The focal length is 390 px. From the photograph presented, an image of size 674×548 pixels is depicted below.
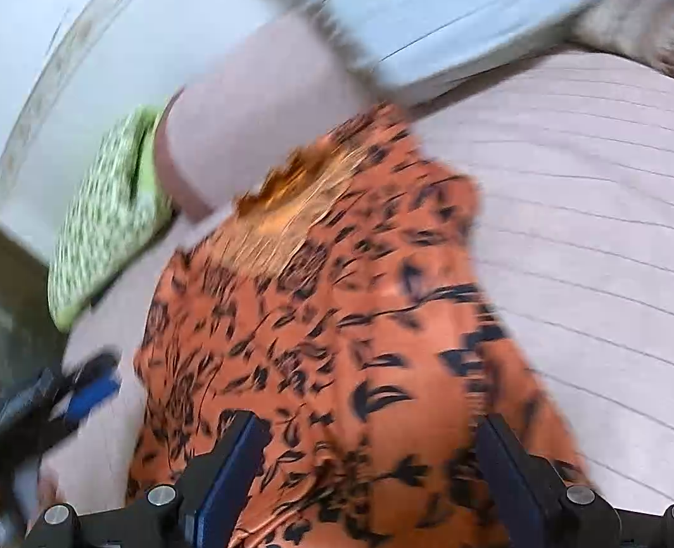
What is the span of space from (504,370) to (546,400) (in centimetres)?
3.4

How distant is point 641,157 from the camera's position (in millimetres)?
252

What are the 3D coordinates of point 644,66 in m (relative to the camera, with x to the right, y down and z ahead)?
(0.351, -0.260, 0.302)

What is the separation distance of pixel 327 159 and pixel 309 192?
5.2 centimetres

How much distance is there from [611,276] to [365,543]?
0.235 metres

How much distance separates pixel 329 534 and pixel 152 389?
330 mm

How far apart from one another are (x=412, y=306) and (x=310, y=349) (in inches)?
3.77

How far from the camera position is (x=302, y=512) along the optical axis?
0.221 meters

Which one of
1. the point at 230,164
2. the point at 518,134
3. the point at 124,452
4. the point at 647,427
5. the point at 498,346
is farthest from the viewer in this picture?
the point at 230,164

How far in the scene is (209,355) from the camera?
0.401 metres

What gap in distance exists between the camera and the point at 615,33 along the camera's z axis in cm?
31.7

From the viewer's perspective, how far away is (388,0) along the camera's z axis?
41.3cm

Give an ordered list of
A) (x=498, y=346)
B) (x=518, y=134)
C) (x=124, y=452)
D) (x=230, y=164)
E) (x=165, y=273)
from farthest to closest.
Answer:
1. (x=230, y=164)
2. (x=165, y=273)
3. (x=124, y=452)
4. (x=518, y=134)
5. (x=498, y=346)

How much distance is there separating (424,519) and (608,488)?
10.5 centimetres

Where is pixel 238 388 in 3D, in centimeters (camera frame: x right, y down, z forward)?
(-9.1, 10.2, 33.8)

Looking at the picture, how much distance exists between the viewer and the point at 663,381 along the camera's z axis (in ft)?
0.516

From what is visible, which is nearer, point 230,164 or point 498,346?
point 498,346

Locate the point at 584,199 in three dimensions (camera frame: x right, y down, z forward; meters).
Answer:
(0.199, -0.065, 0.268)

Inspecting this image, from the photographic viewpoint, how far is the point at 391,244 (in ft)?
0.982

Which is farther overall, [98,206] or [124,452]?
[98,206]

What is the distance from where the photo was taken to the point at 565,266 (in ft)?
0.807

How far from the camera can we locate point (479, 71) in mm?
427

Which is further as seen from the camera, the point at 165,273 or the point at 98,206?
the point at 98,206
